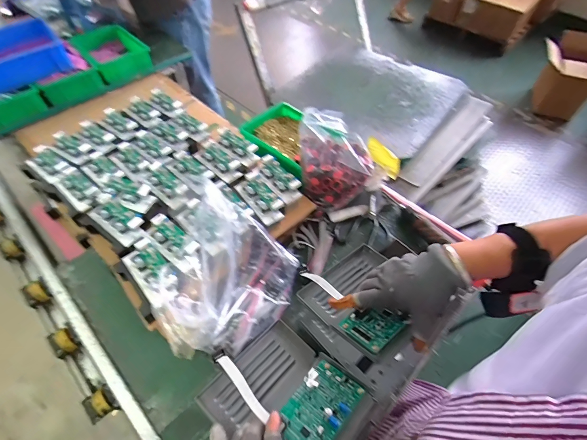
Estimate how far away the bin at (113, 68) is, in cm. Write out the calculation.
Edge pixels: (69, 40), (152, 67)
True size ≈ 30.4 cm
Size in pixels = √((152 - 69)² + (67 - 40)²) = 87 px
Focal length ≈ 320 px
Depth = focal length · true size / size in pixels = 320 · 30.4 / 87 = 111.8 cm
